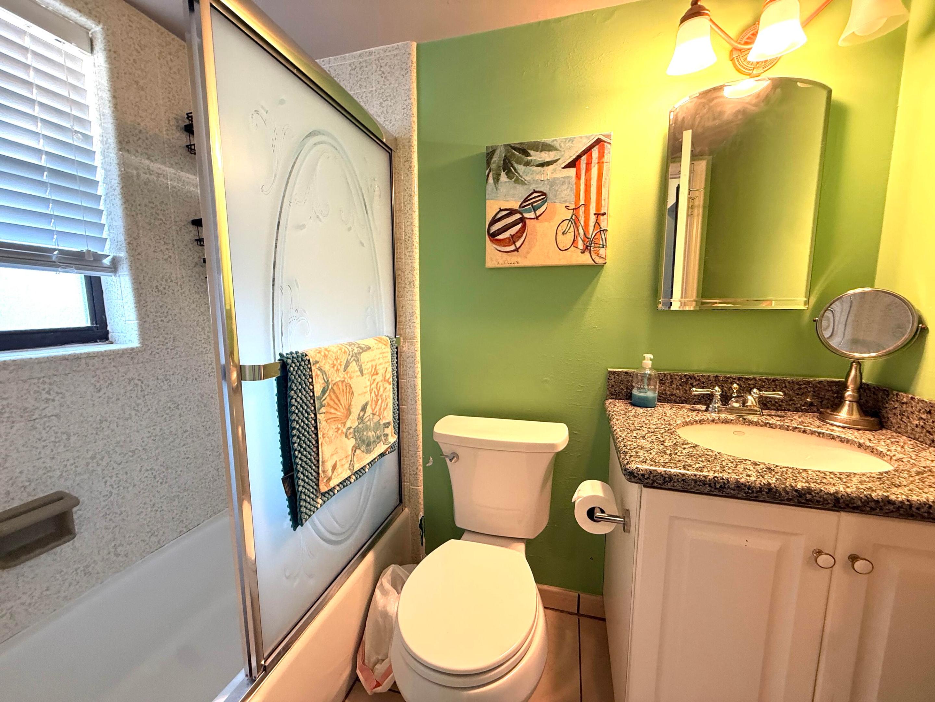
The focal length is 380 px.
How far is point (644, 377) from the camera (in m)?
1.194
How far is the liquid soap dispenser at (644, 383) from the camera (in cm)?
123.0
